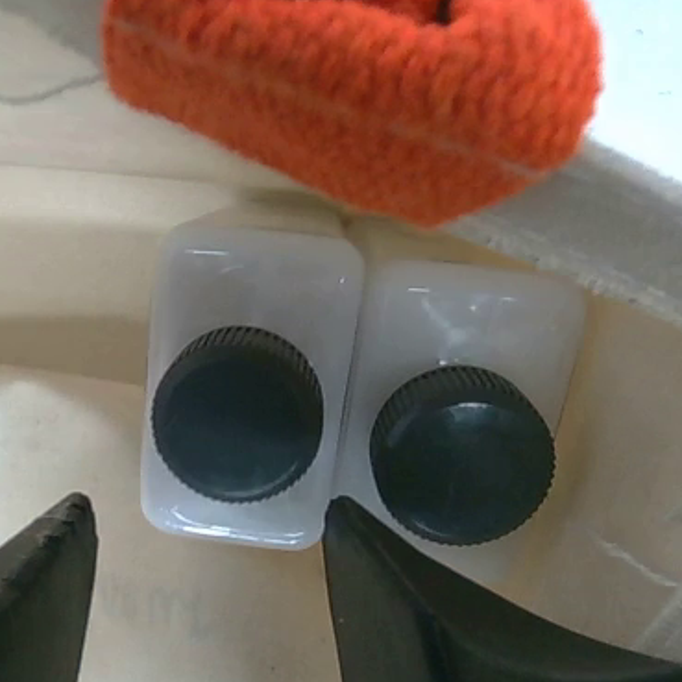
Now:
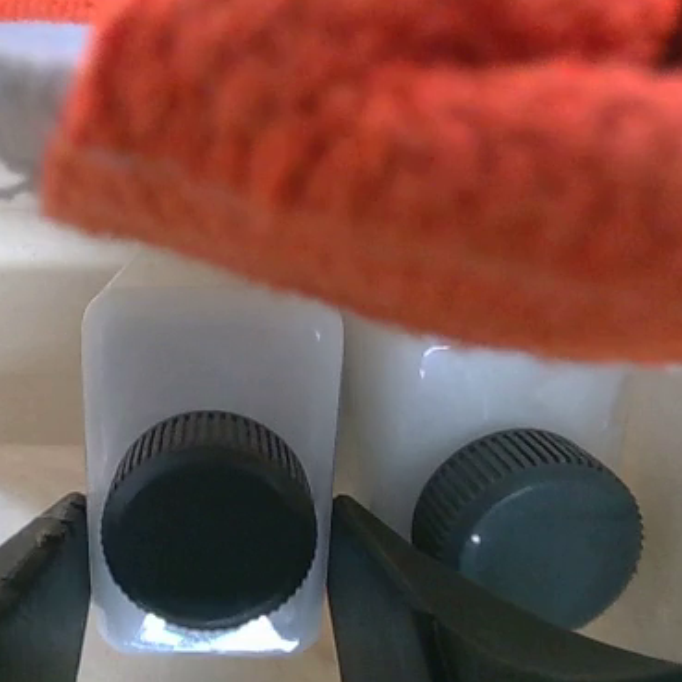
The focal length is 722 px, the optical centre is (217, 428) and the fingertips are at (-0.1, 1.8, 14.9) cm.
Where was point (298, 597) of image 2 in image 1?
[302, 491]
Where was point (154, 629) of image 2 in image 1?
[184, 499]
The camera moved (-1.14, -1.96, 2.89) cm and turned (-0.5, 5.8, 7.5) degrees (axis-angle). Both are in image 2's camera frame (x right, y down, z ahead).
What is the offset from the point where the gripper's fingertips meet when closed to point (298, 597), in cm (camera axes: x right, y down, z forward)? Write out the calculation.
Same point in image 1: (302, 491)
Lens distortion: small
Corrected for the turn = (302, 491) rotated by (0.5, -5.8, -7.5) degrees = (236, 477)
Disparity in y = 477 - 597 = -120 px
Pixels from centre = 477 - 428 = 49 px
Depth = (focal length * move down - pixels from centre * move ahead) / disparity = (722 * (-1.96) - 49 * 2.89) / (-120) = (-1415.12 - 141.61) / (-120) = -1556.73 / (-120) = 13.0 cm
Right of the camera = (x - centre x) * depth / focal length = (298 - 217) * 13.0 / 722 = 1.5 cm
Down from the camera = (y - centre y) * depth / focal length = (597 - 428) * 13.0 / 722 = 3.0 cm
Offset = (right, down, depth) - fingertips = (1.5, 3.0, 13.0) - (-0.1, 1.8, 14.9) = (1.6, 1.2, -1.9) cm
Would the fingertips close on that exact spot? yes
